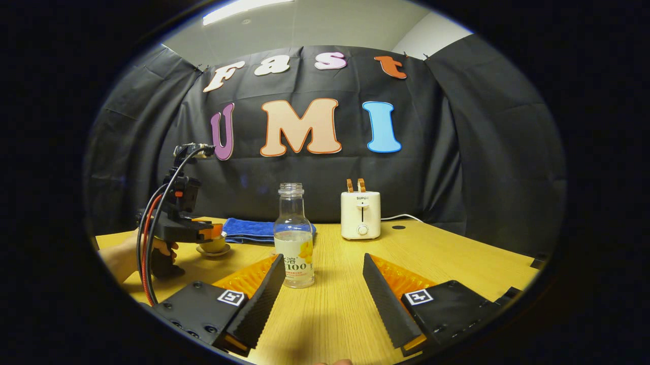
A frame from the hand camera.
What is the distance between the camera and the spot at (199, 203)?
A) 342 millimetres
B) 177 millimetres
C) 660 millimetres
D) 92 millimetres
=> C
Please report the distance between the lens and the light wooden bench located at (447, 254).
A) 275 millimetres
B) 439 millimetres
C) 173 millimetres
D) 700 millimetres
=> A
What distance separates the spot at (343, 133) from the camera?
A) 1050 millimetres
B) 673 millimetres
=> B
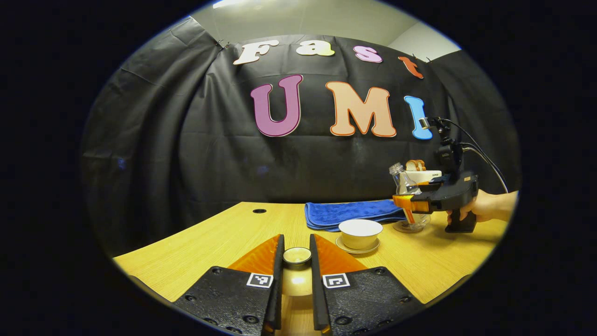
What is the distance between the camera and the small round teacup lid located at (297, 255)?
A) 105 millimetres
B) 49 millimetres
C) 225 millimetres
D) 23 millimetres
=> A
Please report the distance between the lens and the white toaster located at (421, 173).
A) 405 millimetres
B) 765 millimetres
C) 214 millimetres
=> A
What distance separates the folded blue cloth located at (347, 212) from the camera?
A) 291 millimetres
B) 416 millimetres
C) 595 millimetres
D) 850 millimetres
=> B
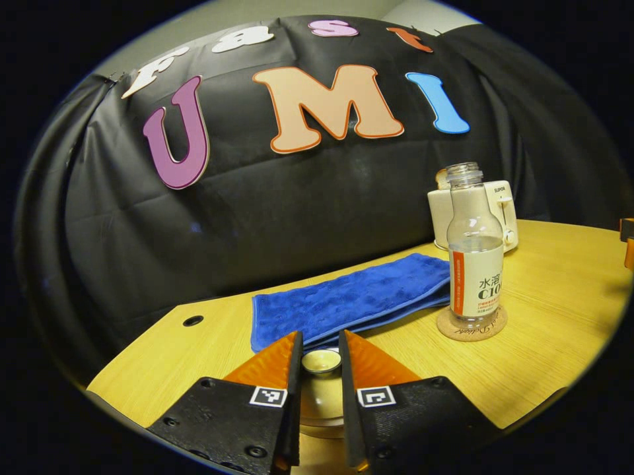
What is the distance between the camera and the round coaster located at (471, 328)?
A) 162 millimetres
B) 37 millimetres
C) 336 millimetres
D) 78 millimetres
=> A
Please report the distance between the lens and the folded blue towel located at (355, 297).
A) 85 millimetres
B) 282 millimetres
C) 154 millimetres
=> B
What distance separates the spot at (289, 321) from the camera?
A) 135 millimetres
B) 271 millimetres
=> B
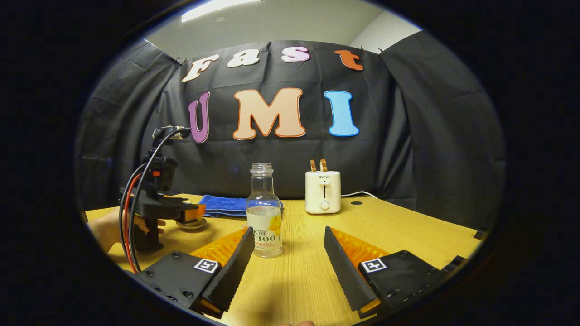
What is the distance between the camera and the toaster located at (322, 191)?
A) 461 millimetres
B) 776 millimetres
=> A
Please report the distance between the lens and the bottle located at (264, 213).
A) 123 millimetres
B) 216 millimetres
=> B
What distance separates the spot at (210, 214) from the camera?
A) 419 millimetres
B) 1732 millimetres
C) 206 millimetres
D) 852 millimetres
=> A
